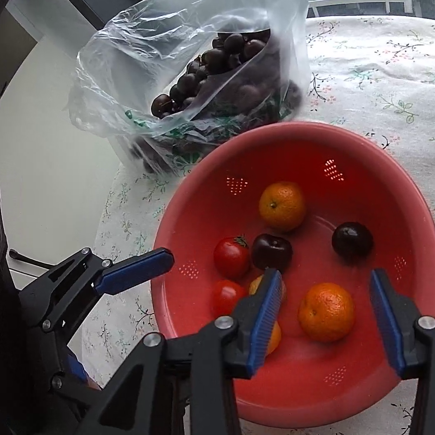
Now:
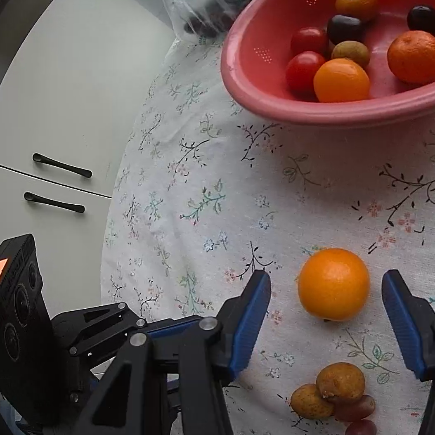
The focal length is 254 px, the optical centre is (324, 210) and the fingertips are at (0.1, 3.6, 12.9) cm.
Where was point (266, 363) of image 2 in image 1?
out of view
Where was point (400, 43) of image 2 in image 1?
[308, 311]
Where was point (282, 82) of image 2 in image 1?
[209, 300]
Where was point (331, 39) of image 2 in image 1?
[252, 261]
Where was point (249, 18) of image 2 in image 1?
[173, 218]
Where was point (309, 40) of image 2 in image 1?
[230, 263]
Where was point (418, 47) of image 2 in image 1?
[325, 323]
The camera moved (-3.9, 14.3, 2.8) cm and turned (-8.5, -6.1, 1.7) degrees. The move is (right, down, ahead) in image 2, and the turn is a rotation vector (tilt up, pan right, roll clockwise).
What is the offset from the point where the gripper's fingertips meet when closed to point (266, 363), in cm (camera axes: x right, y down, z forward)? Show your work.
Same point in image 1: out of view, so can't triangulate
Depth by eye ≈ 15.3 cm
Right of the camera ≈ -4.1 cm
Down from the camera ≈ 10.8 cm
From the fingertips = (right, down, depth) - fingertips = (-4.1, 10.8, 15.3) - (0.1, 3.6, 12.9) = (-4.2, 7.2, 2.4) cm
Between the fingers? no
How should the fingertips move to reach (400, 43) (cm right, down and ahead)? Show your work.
Same point in image 1: (308, 311)
Lens distortion: too large to triangulate
Depth by eye ≈ 12.9 cm
Right of the camera ≈ 4.8 cm
Down from the camera ≈ -10.6 cm
From the fingertips = (right, down, depth) - fingertips = (4.8, -10.6, 12.9) - (0.1, 3.6, 12.9) = (4.7, -14.2, 0.0) cm
Between the fingers? no
